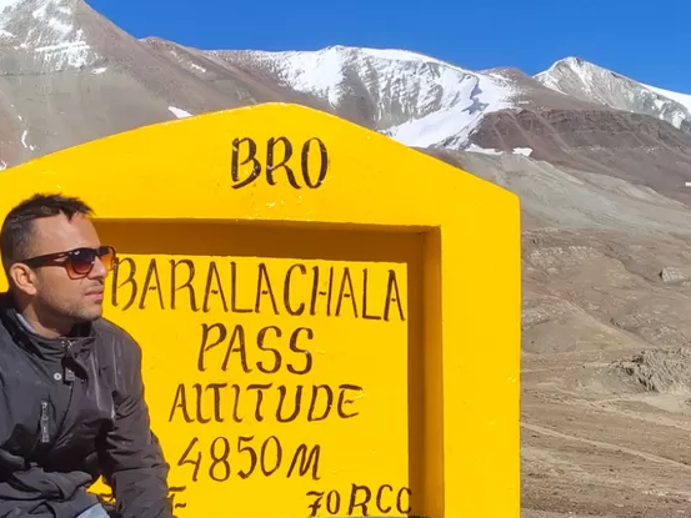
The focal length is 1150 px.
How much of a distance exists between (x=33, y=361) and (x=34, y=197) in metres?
0.50

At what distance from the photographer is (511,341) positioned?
4273 millimetres

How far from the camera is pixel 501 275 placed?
432 cm

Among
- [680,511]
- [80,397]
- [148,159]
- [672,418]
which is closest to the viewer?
[80,397]

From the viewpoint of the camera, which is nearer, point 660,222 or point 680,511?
point 680,511

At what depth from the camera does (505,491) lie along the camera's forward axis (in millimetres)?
4288

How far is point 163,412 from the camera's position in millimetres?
4208

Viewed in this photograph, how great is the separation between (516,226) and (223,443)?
1364 mm

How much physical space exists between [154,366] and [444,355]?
3.51ft

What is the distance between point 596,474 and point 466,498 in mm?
9291

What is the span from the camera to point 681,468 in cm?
1381

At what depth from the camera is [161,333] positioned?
4209 millimetres

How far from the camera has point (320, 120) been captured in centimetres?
424

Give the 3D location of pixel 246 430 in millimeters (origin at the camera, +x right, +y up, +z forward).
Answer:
(-374, -646, 4311)

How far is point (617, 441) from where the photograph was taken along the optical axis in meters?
15.3

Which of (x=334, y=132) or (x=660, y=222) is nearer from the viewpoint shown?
(x=334, y=132)

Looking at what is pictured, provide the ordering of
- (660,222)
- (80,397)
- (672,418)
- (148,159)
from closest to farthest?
1. (80,397)
2. (148,159)
3. (672,418)
4. (660,222)

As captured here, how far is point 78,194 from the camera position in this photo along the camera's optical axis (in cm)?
395

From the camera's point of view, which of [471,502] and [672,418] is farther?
[672,418]

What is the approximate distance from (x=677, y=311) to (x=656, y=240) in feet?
36.1

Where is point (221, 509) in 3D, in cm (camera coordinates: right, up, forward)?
(-46, -94, 427)

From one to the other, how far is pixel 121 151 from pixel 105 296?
524 mm

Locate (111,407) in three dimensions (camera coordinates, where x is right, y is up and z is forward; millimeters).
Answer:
(-666, -424, 3239)
